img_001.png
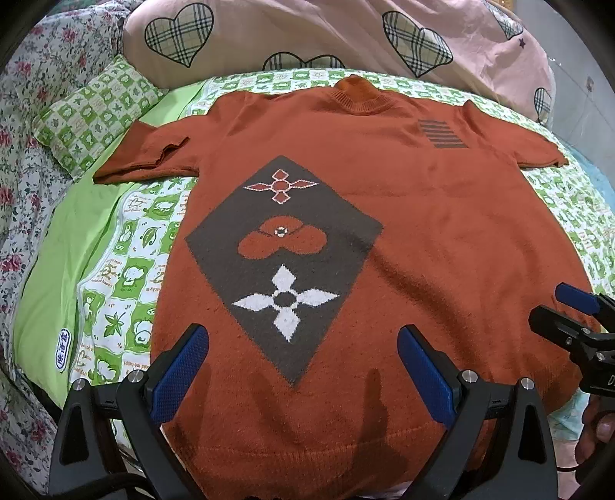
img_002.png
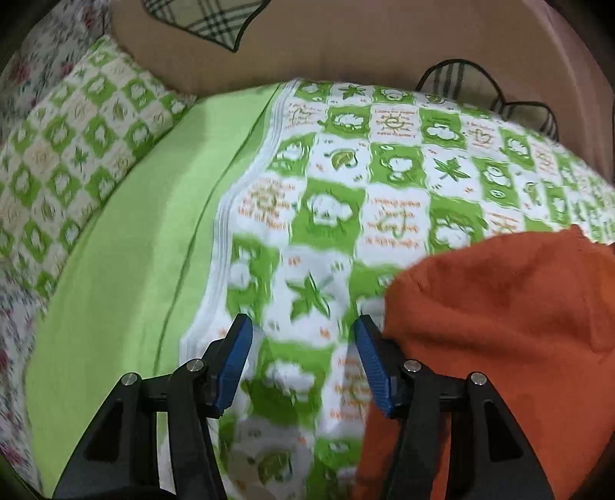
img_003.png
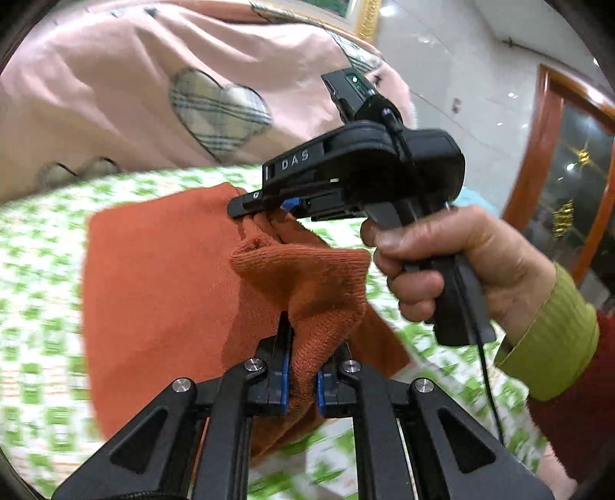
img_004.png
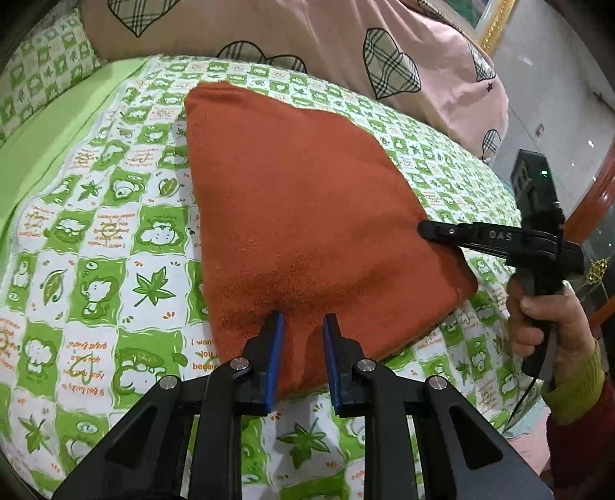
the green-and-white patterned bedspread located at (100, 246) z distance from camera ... 11.8cm
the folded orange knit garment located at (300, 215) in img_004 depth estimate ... 15.6cm
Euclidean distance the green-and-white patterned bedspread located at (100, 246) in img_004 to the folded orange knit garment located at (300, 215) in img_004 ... 14.3cm
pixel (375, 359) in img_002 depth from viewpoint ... 8.3cm
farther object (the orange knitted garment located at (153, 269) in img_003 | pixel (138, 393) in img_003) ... the orange knitted garment located at (153, 269) in img_003
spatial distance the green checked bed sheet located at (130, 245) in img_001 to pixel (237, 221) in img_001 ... 12.6cm
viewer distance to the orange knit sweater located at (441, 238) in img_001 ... 18.8cm
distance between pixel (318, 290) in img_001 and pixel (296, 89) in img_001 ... 43.2cm
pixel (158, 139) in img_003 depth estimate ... 32.3cm
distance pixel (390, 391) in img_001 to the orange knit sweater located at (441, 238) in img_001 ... 13.9cm
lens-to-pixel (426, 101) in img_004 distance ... 47.6cm
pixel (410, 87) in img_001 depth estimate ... 40.9cm
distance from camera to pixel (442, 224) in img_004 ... 20.6cm
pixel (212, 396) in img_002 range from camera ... 6.4cm
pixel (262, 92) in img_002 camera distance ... 20.6cm
